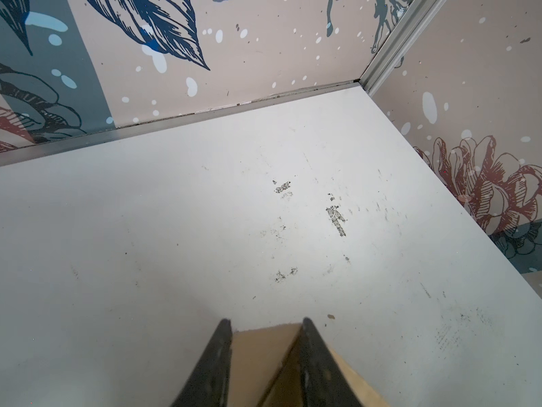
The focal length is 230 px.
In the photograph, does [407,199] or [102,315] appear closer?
[102,315]

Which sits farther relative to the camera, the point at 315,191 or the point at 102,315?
the point at 315,191

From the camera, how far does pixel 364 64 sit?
543 millimetres

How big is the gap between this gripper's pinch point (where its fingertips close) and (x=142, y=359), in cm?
17.7

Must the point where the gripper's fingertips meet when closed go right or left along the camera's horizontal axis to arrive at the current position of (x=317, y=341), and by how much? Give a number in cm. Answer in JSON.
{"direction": "right", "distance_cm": 1.9}

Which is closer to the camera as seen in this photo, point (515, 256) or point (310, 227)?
point (310, 227)

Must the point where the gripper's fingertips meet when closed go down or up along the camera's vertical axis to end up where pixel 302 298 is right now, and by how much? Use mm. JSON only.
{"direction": "down", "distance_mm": 57}

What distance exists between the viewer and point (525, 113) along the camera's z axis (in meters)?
0.399

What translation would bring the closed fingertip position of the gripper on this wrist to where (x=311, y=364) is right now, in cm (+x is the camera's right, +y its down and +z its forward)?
(1.6, -0.1, -2.2)

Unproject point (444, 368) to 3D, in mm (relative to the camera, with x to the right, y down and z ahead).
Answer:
(219, 194, 298)

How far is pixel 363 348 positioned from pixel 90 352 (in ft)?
0.915

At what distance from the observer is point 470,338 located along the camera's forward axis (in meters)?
0.329

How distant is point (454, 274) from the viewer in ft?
1.223

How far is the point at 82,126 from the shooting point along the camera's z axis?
0.943 ft

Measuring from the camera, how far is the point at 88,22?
21.9 cm

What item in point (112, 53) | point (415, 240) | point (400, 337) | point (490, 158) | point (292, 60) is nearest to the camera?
point (112, 53)

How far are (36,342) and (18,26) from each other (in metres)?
0.258

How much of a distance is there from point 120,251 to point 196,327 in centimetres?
10.8

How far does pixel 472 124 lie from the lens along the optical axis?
46.0 cm

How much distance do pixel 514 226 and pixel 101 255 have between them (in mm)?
698

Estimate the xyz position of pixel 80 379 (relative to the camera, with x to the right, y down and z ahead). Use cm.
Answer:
(-15.7, 13.5, 18.7)

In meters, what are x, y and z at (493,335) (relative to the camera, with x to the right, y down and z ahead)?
(0.324, 0.180, 0.345)

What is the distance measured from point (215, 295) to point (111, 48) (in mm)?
280

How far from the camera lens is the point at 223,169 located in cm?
31.9

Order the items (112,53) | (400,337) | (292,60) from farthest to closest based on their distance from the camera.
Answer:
1. (292,60)
2. (400,337)
3. (112,53)

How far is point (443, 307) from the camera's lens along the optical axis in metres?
0.338

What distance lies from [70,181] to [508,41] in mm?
676
